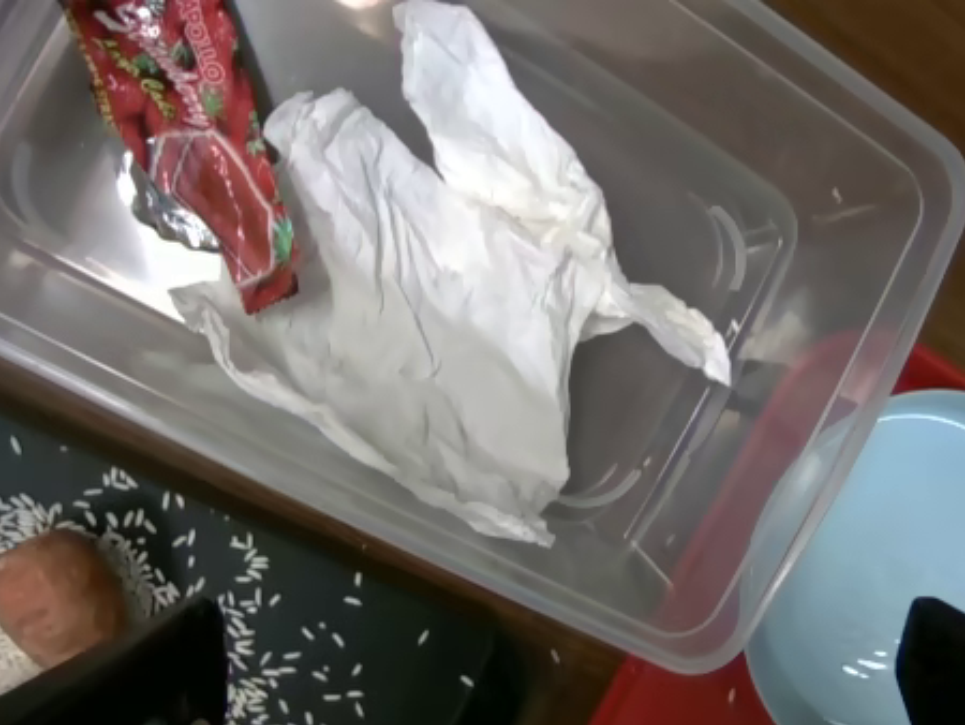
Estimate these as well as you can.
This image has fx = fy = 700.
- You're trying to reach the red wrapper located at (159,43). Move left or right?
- left
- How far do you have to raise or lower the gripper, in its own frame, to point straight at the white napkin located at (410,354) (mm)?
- 36 mm down
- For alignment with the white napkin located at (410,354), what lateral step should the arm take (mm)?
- 61 mm to the left
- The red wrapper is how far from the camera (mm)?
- 252 mm
